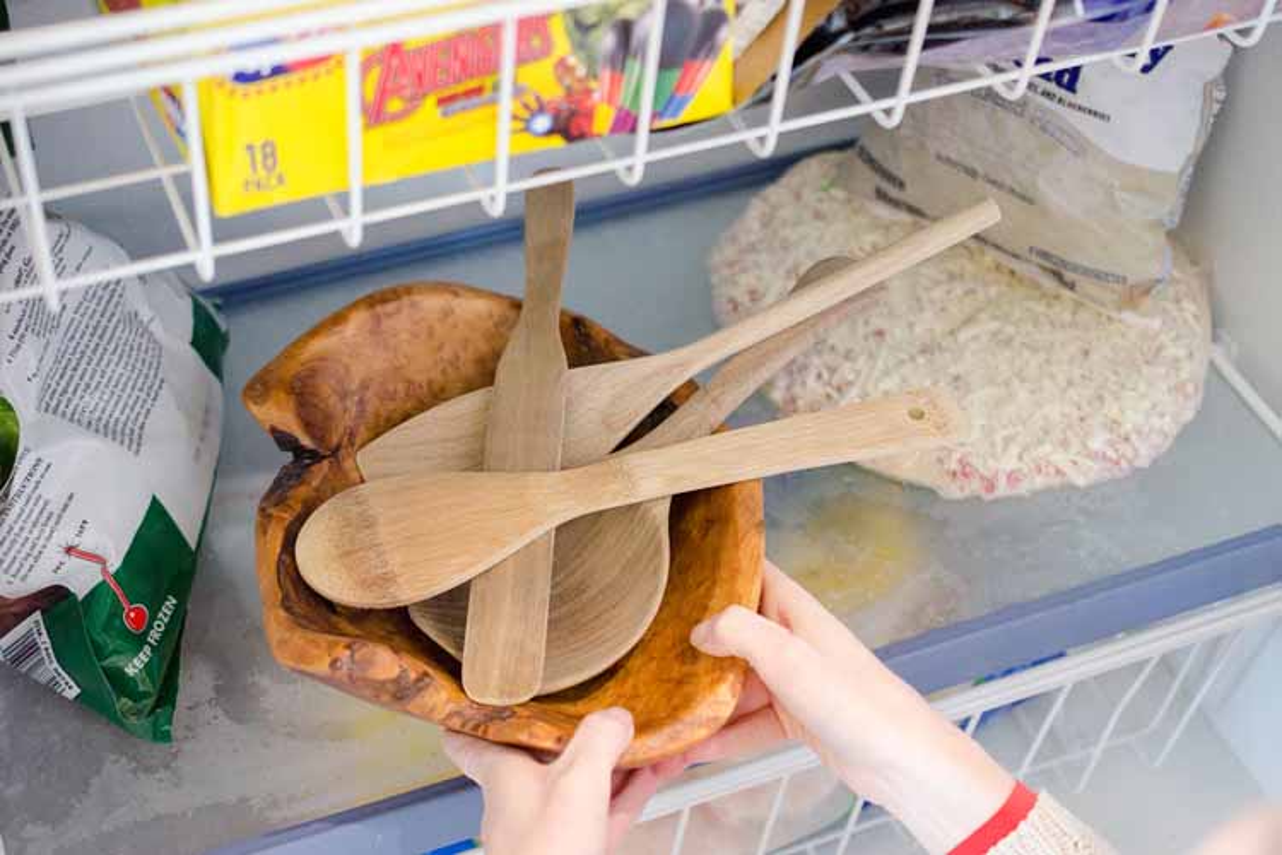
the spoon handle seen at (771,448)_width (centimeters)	2.2
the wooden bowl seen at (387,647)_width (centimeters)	25.8
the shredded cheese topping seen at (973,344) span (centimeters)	28.1
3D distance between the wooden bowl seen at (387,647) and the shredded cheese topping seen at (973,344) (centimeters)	45.2
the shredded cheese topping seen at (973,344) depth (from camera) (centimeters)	121.7
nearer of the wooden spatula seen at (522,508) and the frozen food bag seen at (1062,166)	wooden spatula
